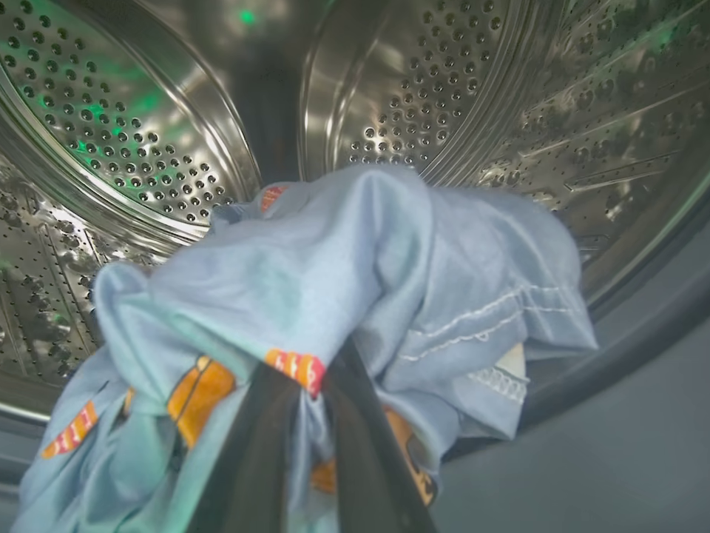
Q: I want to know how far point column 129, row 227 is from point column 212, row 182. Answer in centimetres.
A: A string stretched from point column 129, row 227 to point column 212, row 182 would measure 9 centimetres.
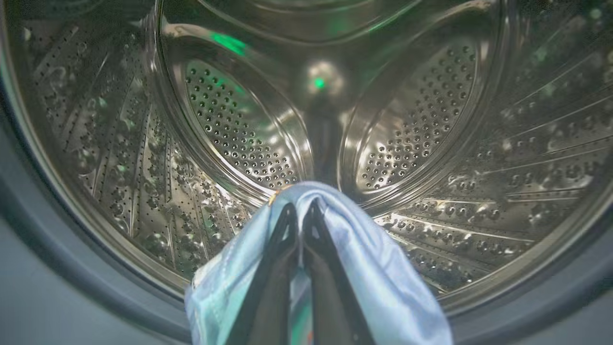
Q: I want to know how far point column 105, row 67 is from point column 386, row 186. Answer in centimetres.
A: A string stretched from point column 105, row 67 to point column 386, row 186 would measure 40 centimetres.
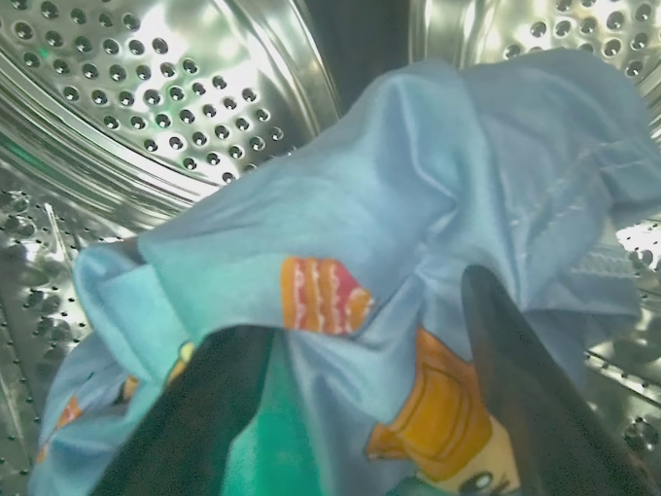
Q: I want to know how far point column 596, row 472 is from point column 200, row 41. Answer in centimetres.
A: A string stretched from point column 596, row 472 to point column 200, row 41 would measure 25 centimetres.
